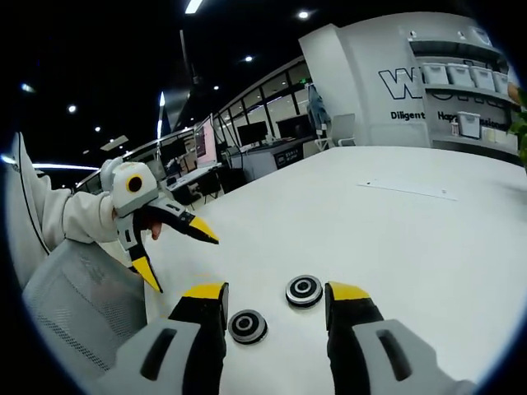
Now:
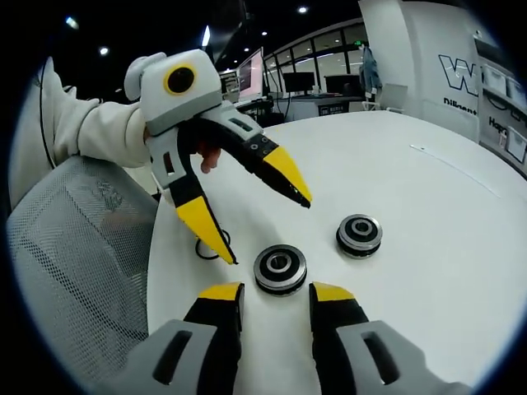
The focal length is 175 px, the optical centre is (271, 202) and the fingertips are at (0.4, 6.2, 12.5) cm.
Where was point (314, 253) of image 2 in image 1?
[271, 310]
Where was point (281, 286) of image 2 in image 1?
[248, 338]
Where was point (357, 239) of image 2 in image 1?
[300, 295]
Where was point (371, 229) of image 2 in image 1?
[310, 286]
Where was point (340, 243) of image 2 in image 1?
[288, 300]
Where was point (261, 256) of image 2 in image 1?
[232, 320]
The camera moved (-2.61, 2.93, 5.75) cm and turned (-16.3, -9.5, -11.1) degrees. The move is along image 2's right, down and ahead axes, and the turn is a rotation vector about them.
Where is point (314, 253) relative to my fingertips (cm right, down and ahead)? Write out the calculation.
Match in image 1: (271, 310)
Lens distortion: too large to triangulate
Depth by eye ≈ 15.3 cm
Right of the camera ≈ 4.0 cm
Down from the camera ≈ 4.8 cm
From the fingertips = (right, down, depth) - fingertips = (4.0, 4.8, 15.3) - (0.4, 6.2, 12.5) = (3.6, -1.4, 2.8) cm
Between the fingers? no
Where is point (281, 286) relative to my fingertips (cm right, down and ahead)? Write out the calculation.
Match in image 1: (248, 338)
Lens distortion: too large to triangulate
Depth by eye ≈ 11.4 cm
Right of the camera ≈ 0.8 cm
Down from the camera ≈ 6.0 cm
From the fingertips = (right, down, depth) - fingertips = (0.8, 6.0, 11.4) - (0.4, 6.2, 12.5) = (0.4, -0.2, -1.1) cm
Between the fingers? yes
